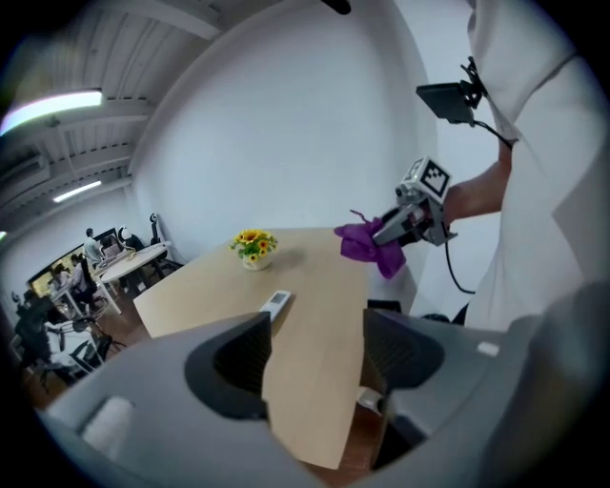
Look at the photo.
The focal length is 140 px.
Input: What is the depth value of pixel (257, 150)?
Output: 91.1 centimetres.
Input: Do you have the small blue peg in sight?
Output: Nope.
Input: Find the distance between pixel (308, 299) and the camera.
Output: 39.5 centimetres.
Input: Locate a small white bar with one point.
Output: (277, 301)
